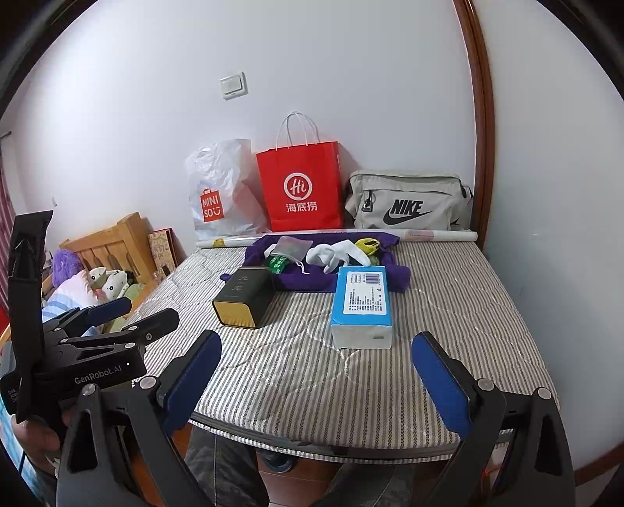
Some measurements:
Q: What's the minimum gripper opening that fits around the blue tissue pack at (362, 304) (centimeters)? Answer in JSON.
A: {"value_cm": 9}
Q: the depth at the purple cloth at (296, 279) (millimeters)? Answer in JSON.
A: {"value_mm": 492}
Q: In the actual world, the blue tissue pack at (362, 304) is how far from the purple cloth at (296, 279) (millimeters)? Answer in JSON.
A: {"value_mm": 177}
